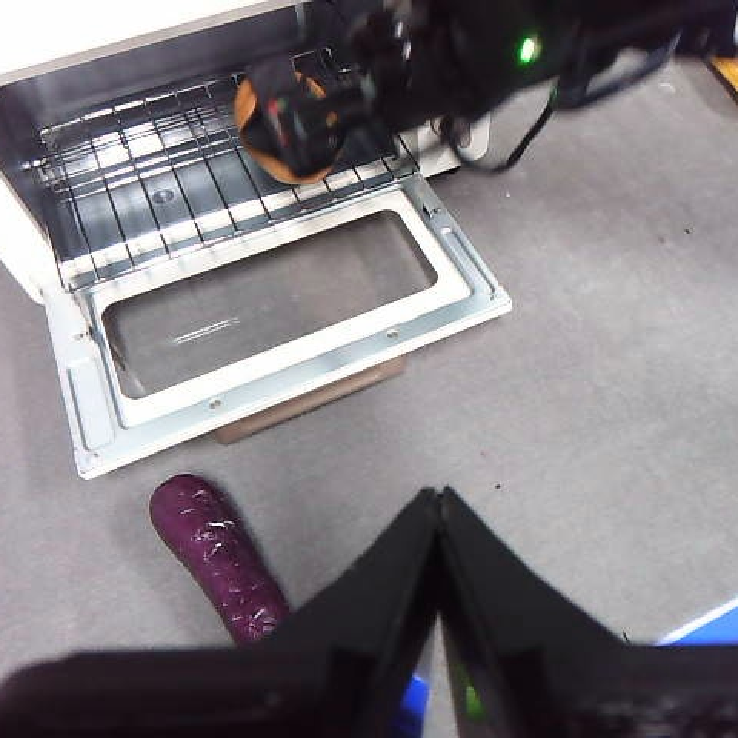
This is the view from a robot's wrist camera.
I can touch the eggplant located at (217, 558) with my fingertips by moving thirteen centimetres to the left, seventeen centimetres down and twenty-three centimetres forward.
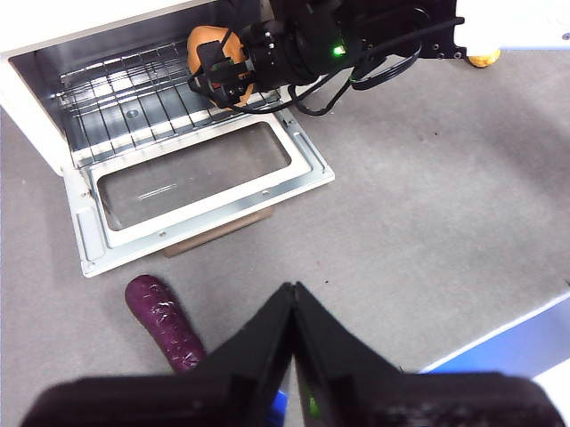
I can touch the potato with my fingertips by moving eleven centimetres to the left, nine centimetres up and thirty-eight centimetres forward.
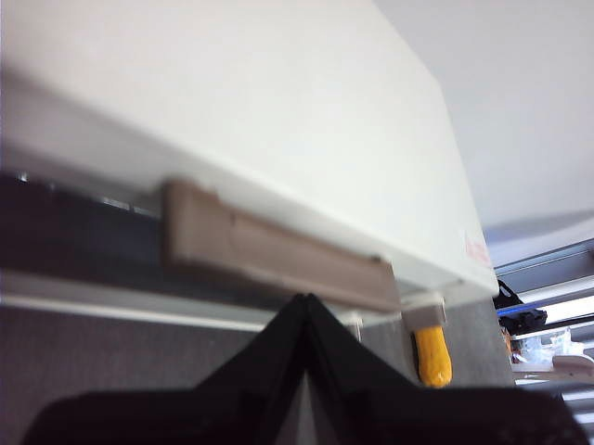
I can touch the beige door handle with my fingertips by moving one centimetre to the left, zero centimetres up and four centimetres forward.
